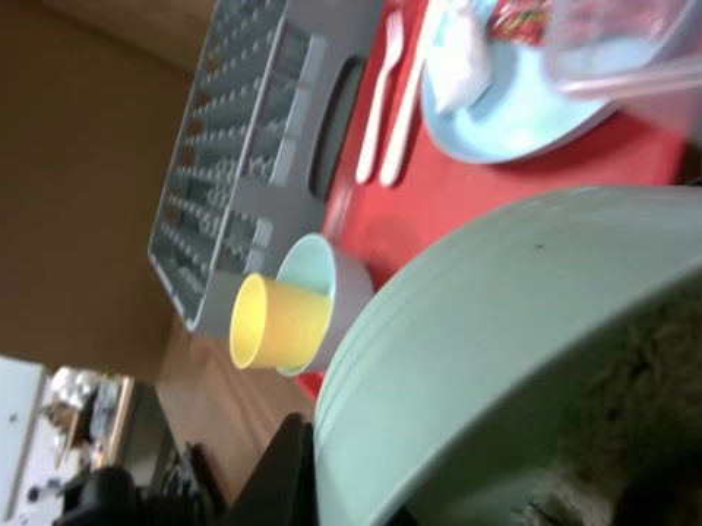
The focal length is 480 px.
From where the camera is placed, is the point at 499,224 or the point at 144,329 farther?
the point at 144,329

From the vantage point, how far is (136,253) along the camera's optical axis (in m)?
0.98

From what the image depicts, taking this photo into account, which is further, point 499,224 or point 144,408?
point 144,408

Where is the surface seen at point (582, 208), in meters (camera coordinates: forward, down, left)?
(0.080, -0.009, -0.038)

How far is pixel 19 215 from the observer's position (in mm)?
873

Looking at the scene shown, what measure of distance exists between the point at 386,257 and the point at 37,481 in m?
2.60

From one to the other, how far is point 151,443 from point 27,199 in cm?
189.4

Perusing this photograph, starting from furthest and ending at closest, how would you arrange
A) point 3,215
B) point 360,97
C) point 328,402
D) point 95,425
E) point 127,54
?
1. point 95,425
2. point 127,54
3. point 3,215
4. point 360,97
5. point 328,402

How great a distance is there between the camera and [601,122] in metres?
0.25

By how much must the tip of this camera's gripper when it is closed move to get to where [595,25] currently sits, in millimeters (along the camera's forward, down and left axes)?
(65, -112, -87)

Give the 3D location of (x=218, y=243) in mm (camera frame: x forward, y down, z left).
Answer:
(452, -19, 128)

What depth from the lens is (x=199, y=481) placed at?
1.900 feet

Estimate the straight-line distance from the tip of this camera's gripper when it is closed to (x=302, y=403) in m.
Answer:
0.37

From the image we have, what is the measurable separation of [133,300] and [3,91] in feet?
1.53

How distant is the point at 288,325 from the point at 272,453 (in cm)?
27.4

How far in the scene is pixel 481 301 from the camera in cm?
7.2

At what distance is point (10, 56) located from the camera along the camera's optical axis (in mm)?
838

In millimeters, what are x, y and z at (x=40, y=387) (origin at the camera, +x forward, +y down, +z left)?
(2181, 605, 1502)

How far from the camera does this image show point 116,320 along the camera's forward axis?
97.5cm

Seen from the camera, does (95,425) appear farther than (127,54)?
Yes

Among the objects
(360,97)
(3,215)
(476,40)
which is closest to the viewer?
(476,40)

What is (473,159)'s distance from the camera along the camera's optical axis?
0.30 m

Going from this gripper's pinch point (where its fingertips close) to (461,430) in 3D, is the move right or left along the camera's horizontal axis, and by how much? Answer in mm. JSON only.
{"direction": "right", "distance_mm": 20}

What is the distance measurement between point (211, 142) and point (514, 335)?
0.82 meters

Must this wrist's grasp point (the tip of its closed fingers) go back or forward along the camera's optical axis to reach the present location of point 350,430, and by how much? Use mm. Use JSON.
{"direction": "back", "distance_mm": 22}

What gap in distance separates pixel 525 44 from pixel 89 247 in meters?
0.91

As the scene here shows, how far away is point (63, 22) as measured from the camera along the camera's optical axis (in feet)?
2.86
